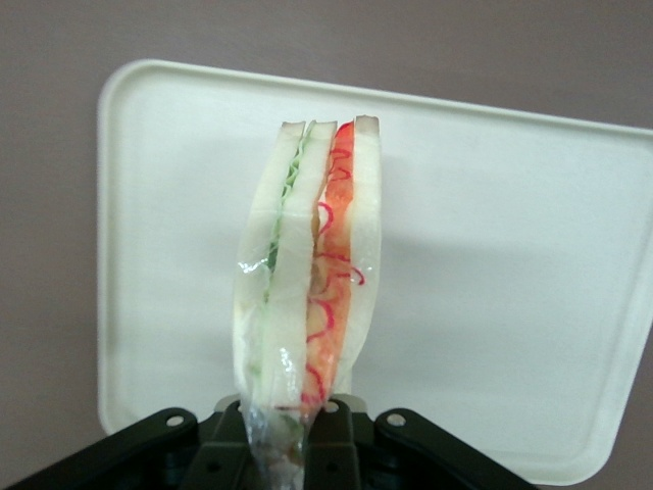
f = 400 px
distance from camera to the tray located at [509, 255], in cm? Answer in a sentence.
Looking through the camera, the tray located at [509, 255] is about 27.0 centimetres away.

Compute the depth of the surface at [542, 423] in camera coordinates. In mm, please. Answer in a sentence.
The distance between the lens and the surface at [542, 423] is 300 millimetres.

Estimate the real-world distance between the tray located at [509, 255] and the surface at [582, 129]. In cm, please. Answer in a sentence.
The distance of the tray located at [509, 255] from the surface at [582, 129] is about 9.2 centimetres.

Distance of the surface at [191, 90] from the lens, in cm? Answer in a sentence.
In camera coordinates, the surface at [191, 90] has a depth of 24.0 centimetres.

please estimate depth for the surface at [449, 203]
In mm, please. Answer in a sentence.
The surface at [449, 203] has a depth from the camera of 261 millimetres.

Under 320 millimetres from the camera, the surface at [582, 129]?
Yes

